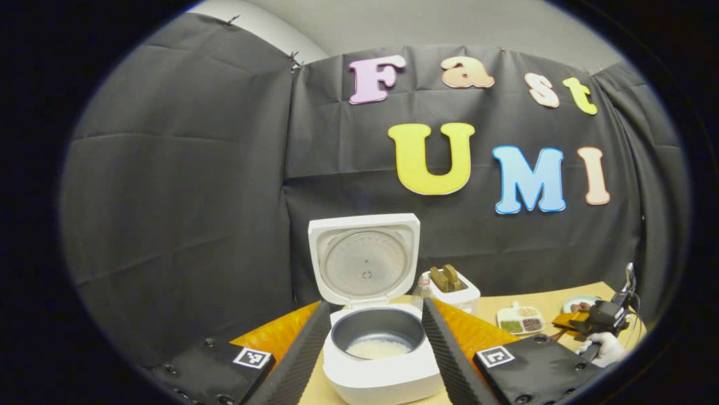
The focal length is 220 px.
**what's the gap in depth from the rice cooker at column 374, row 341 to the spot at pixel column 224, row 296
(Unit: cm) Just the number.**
14.5

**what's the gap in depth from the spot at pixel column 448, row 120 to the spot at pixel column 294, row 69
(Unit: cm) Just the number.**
24.4

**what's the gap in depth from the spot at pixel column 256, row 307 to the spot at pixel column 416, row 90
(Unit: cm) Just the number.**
13.8

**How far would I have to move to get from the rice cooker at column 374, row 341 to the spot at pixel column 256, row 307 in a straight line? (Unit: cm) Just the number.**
56.4

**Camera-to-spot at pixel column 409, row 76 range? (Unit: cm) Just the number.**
88.6

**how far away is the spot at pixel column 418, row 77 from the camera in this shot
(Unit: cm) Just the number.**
87.2

